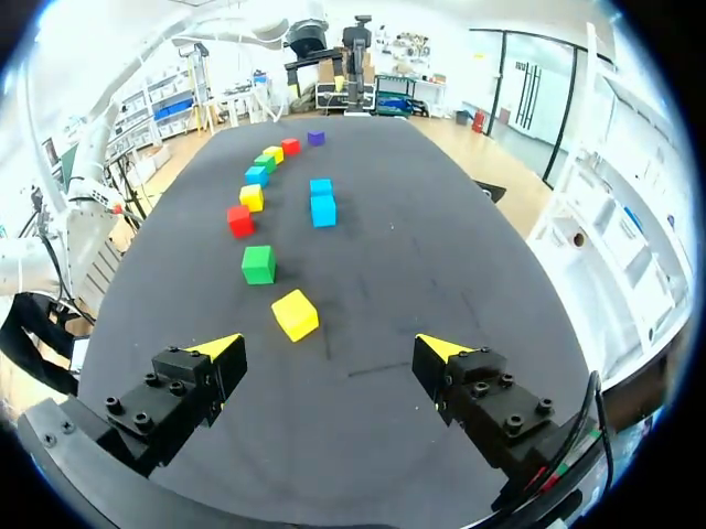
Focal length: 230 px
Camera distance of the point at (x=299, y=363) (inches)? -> 7.5in.
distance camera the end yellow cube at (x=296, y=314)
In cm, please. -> 19.0cm.
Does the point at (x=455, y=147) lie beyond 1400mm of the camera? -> Yes.
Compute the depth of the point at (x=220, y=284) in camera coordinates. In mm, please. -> 246mm.
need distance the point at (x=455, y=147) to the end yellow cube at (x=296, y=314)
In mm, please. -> 3214mm.
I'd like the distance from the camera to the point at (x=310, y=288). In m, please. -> 0.246m.
